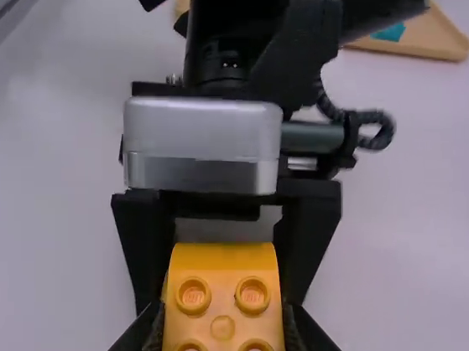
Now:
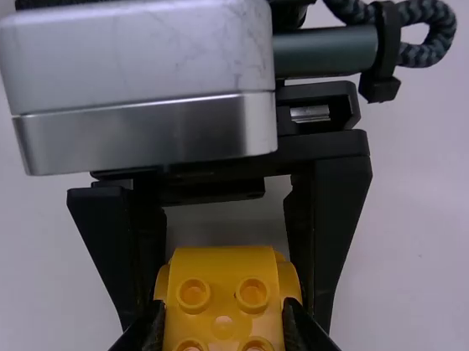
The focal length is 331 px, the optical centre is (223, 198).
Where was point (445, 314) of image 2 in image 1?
[397, 338]
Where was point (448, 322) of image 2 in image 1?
[398, 344]
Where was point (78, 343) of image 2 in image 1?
[96, 320]
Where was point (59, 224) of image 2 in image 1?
[87, 219]
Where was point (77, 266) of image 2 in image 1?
[100, 257]
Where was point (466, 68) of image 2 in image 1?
[440, 142]
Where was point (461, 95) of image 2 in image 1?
[434, 164]
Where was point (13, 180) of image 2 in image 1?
[49, 174]
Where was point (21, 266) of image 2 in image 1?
[51, 250]
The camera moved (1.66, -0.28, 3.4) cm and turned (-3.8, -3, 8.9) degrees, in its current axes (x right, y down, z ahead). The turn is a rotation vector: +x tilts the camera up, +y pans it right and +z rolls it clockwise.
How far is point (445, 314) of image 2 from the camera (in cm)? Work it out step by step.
In image 1: (397, 338)
Lens distortion: small
Without the rotation = (397, 338) rotated by (3.8, 3, -8.9) degrees = (434, 287)
Shift in y = 287 - 314 = -27 px
Pixels from centre = 287 - 198 = 89 px
Depth = (focal length * move down - pixels from centre * move ahead) / shift = (331 * (-0.28) - 89 * 3.4) / (-27) = (-92.68 - 302.6) / (-27) = -395.28 / (-27) = 14.6 cm
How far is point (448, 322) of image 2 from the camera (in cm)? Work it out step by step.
In image 1: (398, 344)
Lens distortion: small
Without the rotation = (398, 344) rotated by (3.8, 3, -8.9) degrees = (435, 293)
Shift in y = 293 - 322 = -29 px
Pixels from centre = 293 - 198 = 95 px
Depth = (focal length * move down - pixels from centre * move ahead) / shift = (331 * (-0.28) - 95 * 3.4) / (-29) = (-92.68 - 323) / (-29) = -415.68 / (-29) = 14.3 cm
